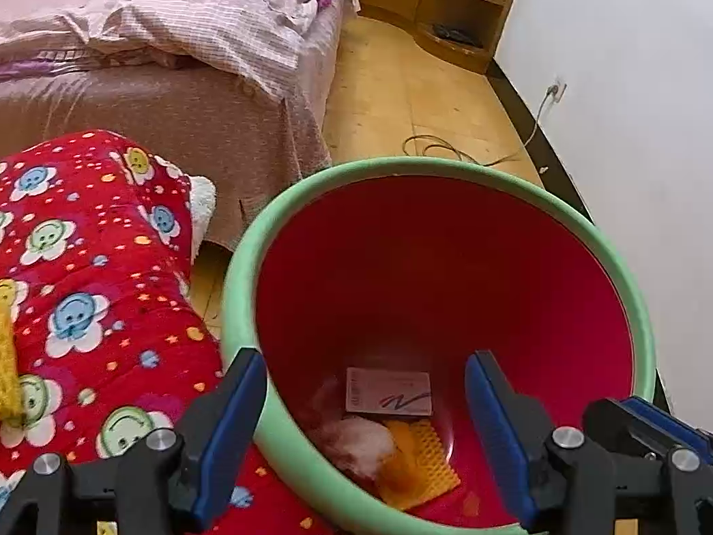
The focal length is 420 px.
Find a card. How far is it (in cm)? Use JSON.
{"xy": [388, 392], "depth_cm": 40.5}
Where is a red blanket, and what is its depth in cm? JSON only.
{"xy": [102, 276], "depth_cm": 19.0}
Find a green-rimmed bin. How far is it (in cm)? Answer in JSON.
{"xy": [307, 201], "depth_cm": 23.5}
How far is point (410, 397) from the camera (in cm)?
40.6
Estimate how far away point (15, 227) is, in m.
0.201
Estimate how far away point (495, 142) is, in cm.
161.4
